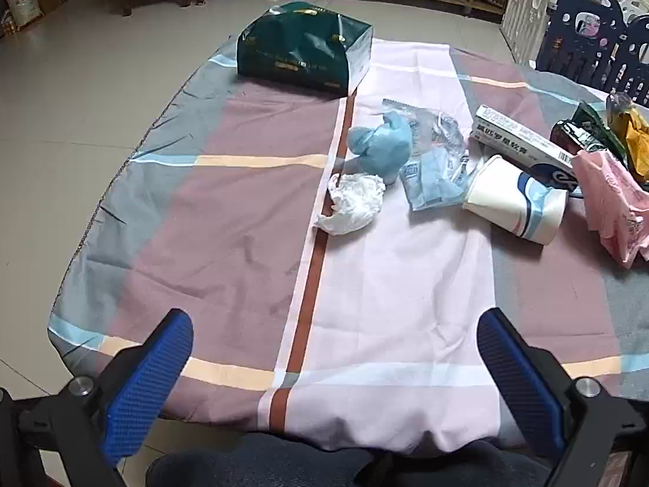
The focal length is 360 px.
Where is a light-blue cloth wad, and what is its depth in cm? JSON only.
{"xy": [377, 146], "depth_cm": 28.9}
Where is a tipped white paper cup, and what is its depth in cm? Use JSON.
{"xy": [516, 199], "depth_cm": 26.9}
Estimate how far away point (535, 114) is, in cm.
42.3
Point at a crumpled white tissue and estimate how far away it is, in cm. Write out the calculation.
Pixel: (352, 201)
Edge pixels: (341, 235), (364, 173)
Apparent size = sqrt((364 - 341)**2 + (235 - 173)**2) = 66 px
Actual size ~ 5.4 cm
Distance = focal length * actual size / apparent size = 360 * 5.4 / 66 = 29.5 cm
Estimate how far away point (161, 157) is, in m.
0.342
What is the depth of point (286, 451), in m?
0.161
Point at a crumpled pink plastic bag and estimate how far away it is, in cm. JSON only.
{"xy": [623, 199], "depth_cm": 23.9}
